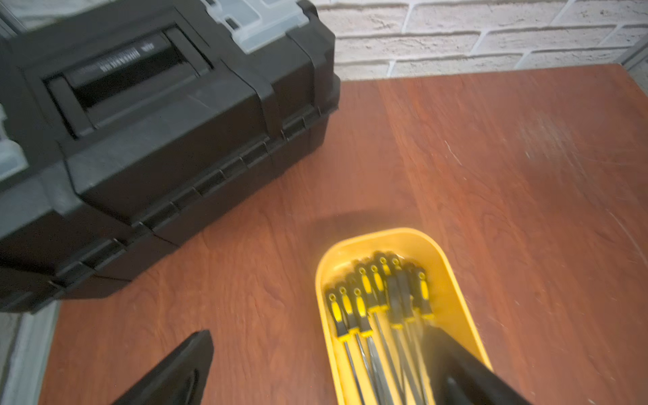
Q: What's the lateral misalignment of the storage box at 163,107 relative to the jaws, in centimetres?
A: 14.1cm left
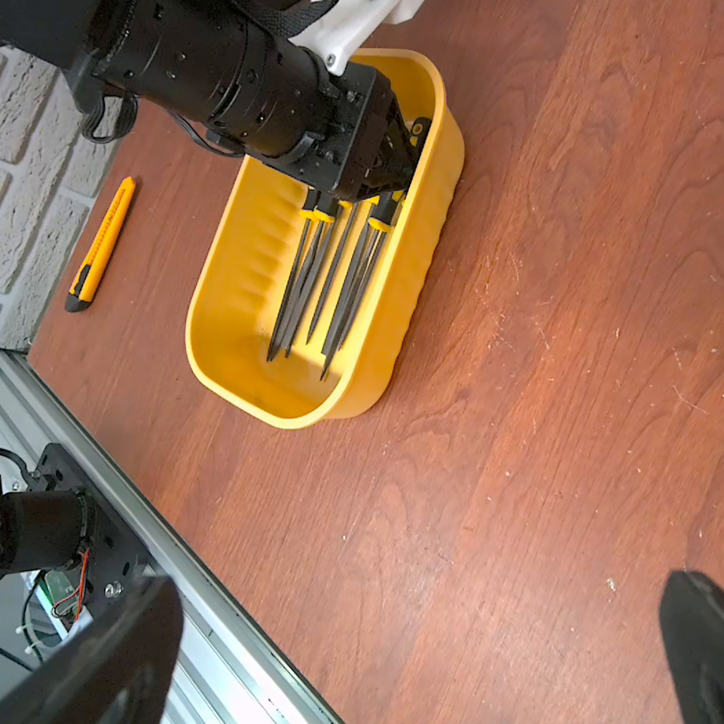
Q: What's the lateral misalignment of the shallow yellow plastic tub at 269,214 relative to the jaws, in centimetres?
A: 13.0cm left
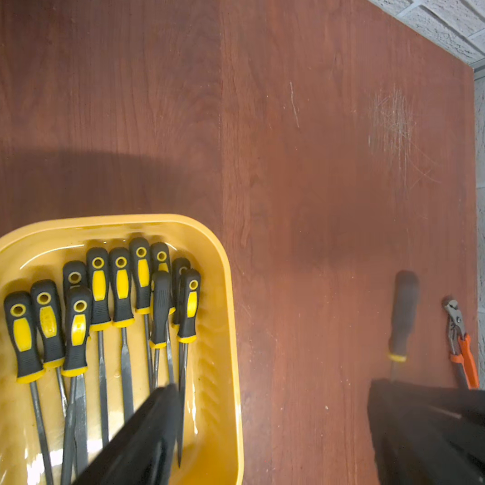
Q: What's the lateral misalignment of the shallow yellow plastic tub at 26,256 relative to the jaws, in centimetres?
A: 18.7cm left
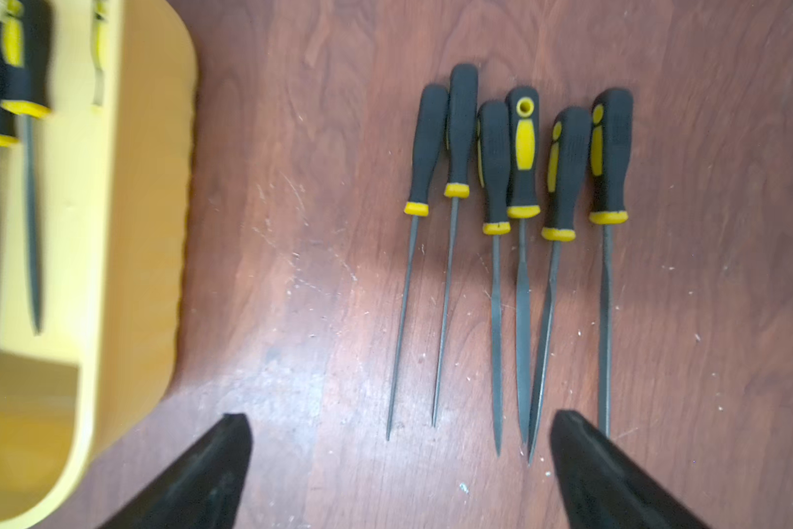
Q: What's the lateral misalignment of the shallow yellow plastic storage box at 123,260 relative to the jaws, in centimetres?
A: 11.3cm left
